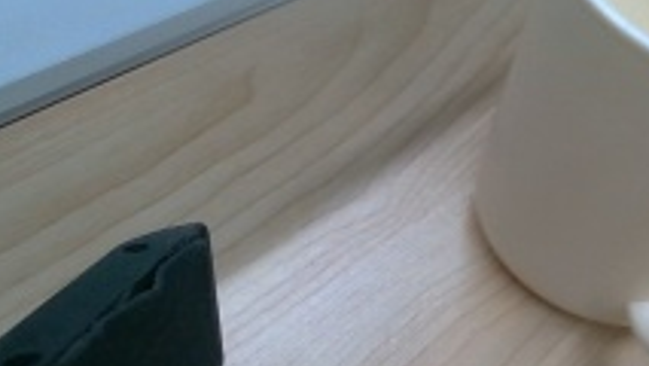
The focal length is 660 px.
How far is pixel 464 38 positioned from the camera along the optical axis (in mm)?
262

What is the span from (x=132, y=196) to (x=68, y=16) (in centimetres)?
6.8

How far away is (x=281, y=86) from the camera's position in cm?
23.9

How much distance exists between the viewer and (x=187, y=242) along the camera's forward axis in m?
0.09

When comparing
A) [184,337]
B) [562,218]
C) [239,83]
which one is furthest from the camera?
[239,83]

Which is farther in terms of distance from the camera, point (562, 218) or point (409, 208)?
point (409, 208)

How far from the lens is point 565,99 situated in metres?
0.14

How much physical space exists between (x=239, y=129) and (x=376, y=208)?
53mm

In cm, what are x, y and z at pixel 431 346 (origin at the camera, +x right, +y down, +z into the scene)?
(2.9, 4.4, 17.6)

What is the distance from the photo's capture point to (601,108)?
0.13 metres

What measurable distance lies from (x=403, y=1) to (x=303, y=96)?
71 mm

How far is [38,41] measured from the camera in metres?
0.22

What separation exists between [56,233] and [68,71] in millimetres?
55

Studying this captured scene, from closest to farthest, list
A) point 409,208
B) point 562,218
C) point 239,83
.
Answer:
1. point 562,218
2. point 409,208
3. point 239,83

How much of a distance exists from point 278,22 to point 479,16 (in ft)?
0.27

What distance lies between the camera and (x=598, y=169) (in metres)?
0.14

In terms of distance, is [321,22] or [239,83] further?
[321,22]

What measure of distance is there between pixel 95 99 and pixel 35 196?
4.2cm

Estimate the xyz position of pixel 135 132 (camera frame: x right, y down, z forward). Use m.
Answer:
(-0.058, -0.015, 0.222)

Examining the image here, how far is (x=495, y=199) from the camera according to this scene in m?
0.18

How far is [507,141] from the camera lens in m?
0.17

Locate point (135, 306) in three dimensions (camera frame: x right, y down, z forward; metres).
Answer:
(-0.020, 0.014, 0.077)

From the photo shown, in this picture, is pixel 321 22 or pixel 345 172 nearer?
pixel 345 172
